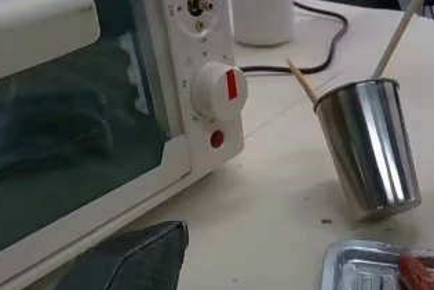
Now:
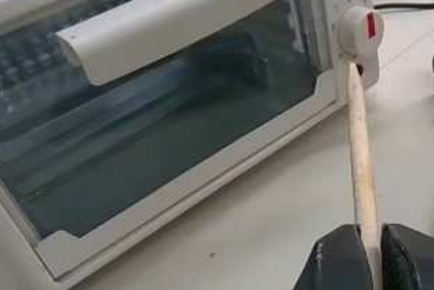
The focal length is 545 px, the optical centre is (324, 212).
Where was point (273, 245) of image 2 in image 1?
out of view
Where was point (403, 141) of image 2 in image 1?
[271, 221]
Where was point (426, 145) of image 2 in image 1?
[299, 226]
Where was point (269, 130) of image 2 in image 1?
[97, 210]
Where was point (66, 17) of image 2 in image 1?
out of view
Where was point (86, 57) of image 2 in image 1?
out of view
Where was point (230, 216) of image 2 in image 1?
out of view
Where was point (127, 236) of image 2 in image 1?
out of view
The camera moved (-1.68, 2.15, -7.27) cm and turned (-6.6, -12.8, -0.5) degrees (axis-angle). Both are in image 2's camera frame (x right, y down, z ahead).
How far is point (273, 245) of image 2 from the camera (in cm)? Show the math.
Same point in image 1: out of view, so can't triangulate
Depth by eye ~ 37.6 cm
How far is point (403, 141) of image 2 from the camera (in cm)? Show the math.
Same point in image 1: (271, 221)
Lens distortion: small
With the camera's turn undone = (271, 221) rotated by (6.6, 12.8, 0.5) degrees = (394, 158)
Disparity in y = 158 - 141 = 17 px
Pixels from centre = 158 - 212 = -54 px
Depth = (focal length * move down - pixels from centre * move ahead) / disparity = (545 * 2.15 - (-54) * (-7.27)) / 17 = (1171.75 - 392.58) / 17 = 779.17 / 17 = 45.8 cm
